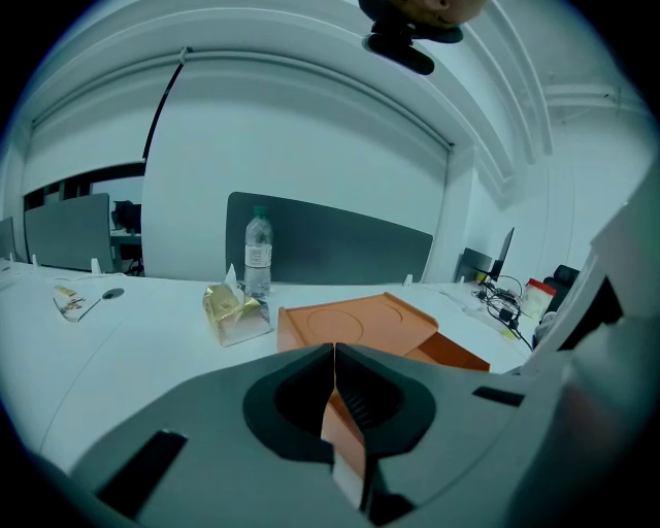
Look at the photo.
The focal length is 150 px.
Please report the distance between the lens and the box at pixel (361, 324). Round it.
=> Estimated at 9 inches.
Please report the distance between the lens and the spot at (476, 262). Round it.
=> Estimated at 39 inches.
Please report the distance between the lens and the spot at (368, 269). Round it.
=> Estimated at 23 inches.
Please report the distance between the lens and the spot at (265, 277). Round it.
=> Estimated at 14 inches.
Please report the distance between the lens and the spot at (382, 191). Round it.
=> Estimated at 31 inches.
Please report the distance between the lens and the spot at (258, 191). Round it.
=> Estimated at 23 inches.
